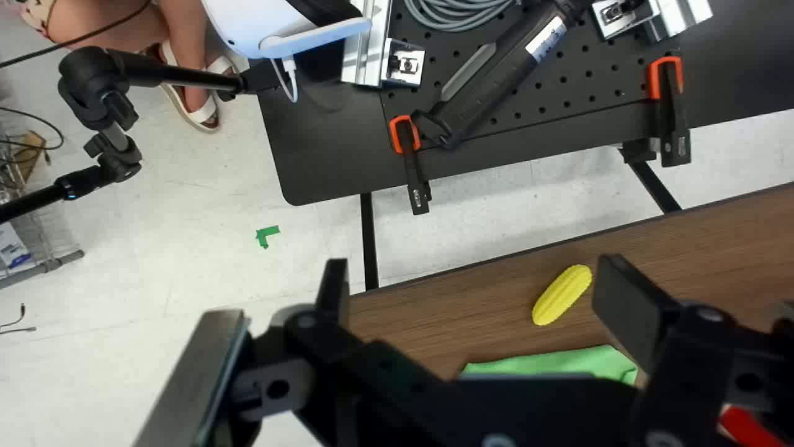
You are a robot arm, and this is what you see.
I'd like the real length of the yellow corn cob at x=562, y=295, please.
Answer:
0.102 metres.
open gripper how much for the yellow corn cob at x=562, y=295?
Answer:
0.040 metres.
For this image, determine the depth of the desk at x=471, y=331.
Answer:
0.617 metres.
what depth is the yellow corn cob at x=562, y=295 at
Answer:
0.587 metres.
